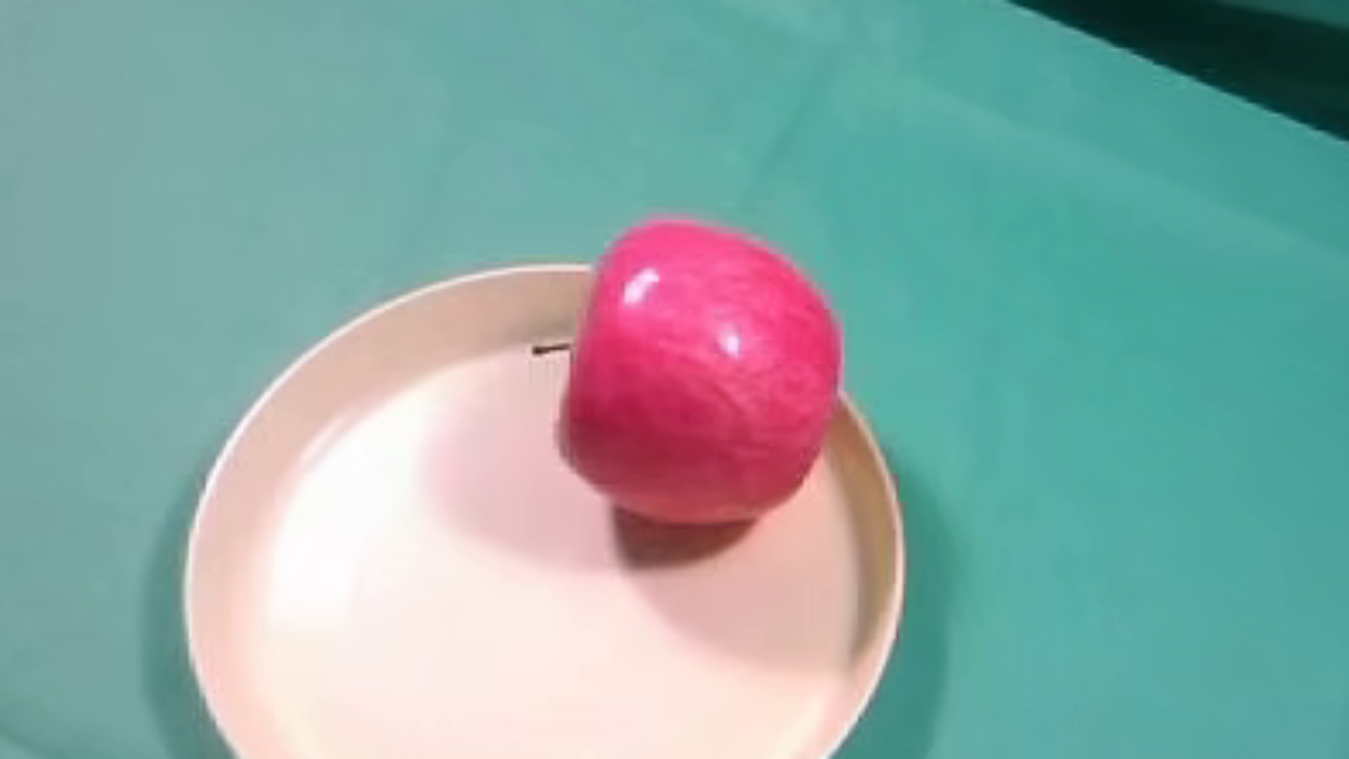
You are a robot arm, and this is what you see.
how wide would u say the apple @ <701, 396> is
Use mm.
66 mm
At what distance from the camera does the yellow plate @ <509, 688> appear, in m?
0.449 m
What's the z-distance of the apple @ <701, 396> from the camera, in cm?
41.0 cm
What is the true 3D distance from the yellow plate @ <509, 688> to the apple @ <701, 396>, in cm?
10.1 cm
